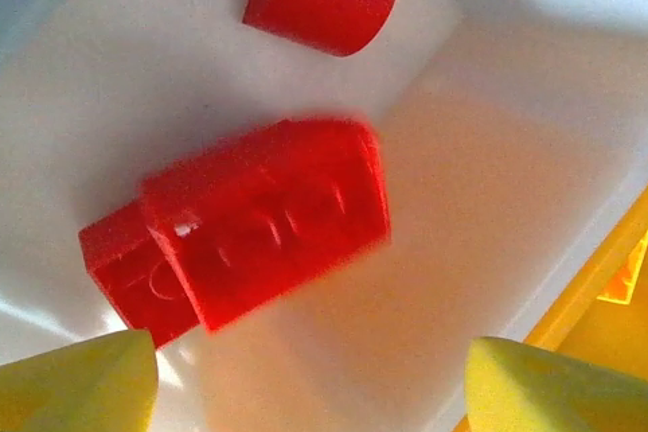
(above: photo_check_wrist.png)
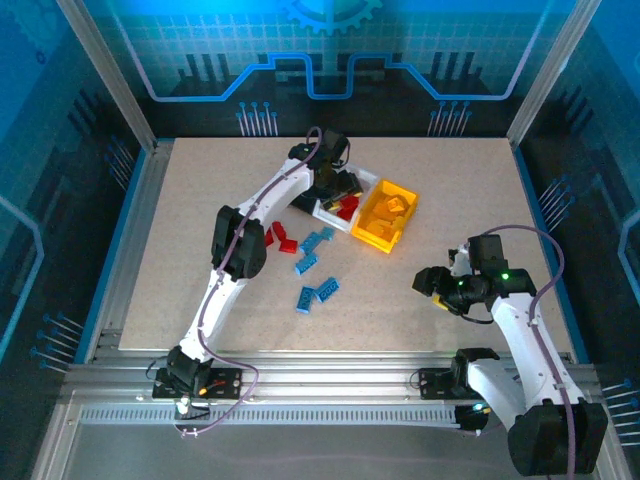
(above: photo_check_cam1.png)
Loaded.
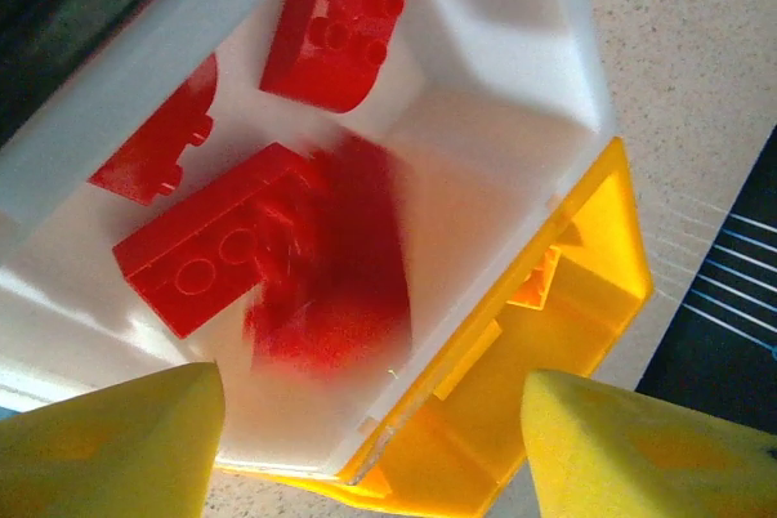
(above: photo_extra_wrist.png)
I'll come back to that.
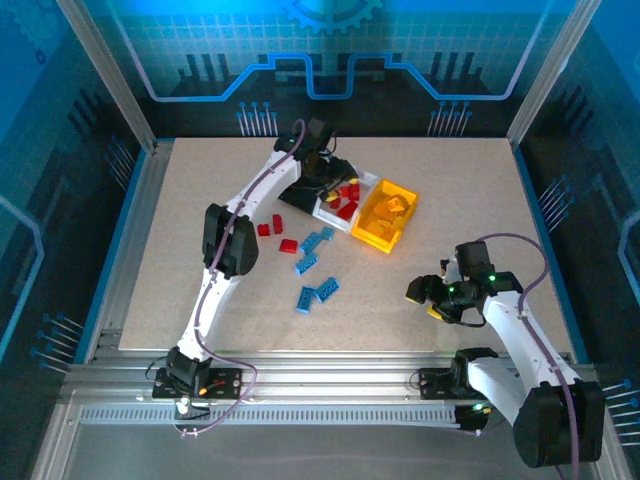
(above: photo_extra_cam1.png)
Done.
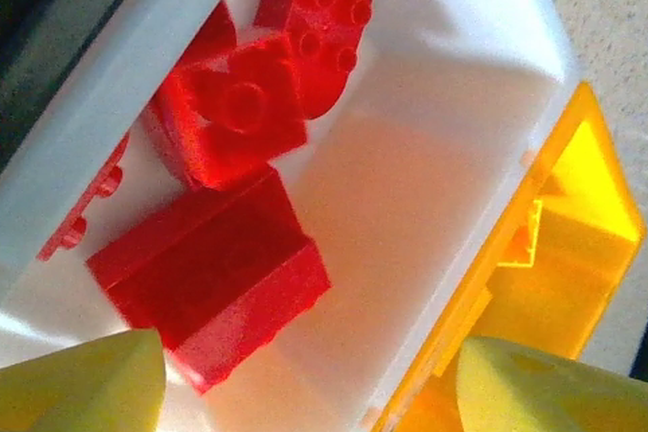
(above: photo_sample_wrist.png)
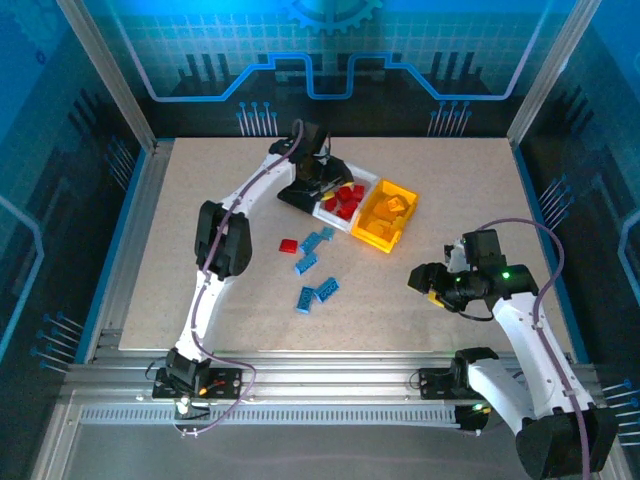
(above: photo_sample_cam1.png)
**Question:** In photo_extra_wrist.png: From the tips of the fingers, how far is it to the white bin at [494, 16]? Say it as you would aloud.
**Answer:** eleven centimetres

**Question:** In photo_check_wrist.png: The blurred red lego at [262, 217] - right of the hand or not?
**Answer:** nope

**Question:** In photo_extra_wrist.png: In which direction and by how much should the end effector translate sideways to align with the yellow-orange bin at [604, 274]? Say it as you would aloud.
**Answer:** right: eleven centimetres

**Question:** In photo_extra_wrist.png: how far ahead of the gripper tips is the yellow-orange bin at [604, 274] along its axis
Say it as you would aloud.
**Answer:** fourteen centimetres

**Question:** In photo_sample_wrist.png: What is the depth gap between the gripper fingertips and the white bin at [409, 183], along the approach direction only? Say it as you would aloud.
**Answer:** nine centimetres

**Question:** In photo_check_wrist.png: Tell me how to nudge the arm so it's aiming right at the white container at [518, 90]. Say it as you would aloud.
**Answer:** right: six centimetres, then up: three centimetres

